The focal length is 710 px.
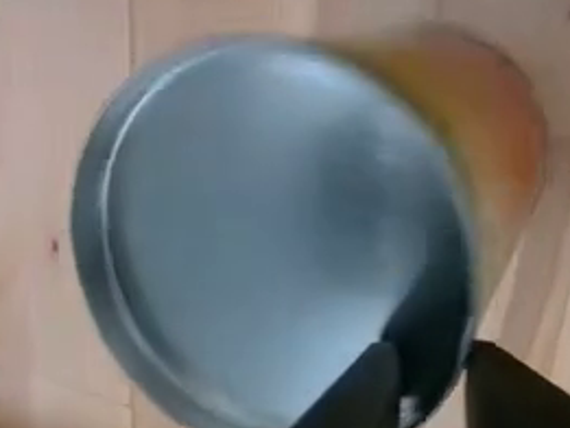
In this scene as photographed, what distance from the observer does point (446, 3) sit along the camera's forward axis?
7.09 inches

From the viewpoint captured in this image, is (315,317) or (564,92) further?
(564,92)

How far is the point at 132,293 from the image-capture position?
0.12 metres

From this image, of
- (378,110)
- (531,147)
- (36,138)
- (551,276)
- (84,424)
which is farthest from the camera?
(84,424)

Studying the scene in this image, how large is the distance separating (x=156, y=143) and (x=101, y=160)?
1.0cm

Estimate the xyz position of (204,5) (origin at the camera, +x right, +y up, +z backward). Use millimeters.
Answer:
(-23, 60, -210)

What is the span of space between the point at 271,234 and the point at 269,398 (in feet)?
0.09

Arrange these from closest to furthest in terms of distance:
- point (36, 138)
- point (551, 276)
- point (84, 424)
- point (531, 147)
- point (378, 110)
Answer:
point (378, 110), point (531, 147), point (551, 276), point (36, 138), point (84, 424)

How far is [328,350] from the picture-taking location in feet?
0.35

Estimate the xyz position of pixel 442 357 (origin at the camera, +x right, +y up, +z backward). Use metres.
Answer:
(0.022, -0.020, -0.099)

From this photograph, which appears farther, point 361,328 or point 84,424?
point 84,424

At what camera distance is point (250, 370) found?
11.4 centimetres

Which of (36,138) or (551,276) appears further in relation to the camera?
(36,138)

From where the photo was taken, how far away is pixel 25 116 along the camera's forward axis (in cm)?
24.9

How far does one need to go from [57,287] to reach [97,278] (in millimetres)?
152

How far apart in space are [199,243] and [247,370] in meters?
0.02

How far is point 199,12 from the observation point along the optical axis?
0.21 metres

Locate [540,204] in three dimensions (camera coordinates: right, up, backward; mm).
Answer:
(68, 3, -183)

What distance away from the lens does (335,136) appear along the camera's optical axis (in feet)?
0.32

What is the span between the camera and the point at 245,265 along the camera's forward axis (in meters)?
0.11

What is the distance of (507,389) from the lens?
0.274 feet

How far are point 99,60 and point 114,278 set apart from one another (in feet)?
0.42

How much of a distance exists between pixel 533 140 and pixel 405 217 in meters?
0.07
